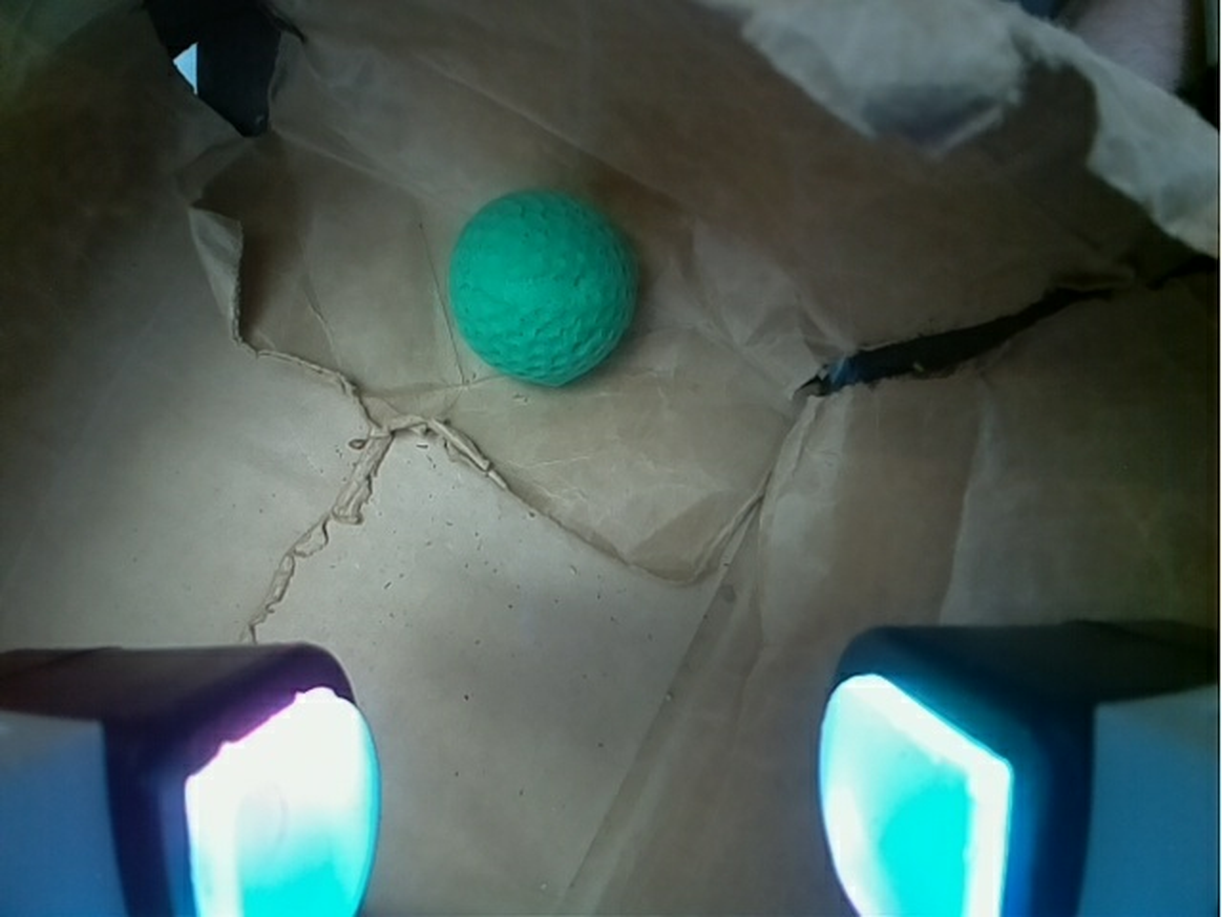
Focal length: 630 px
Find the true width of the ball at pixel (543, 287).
approximately 3.9 cm
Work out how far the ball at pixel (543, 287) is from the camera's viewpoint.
approximately 12.1 cm
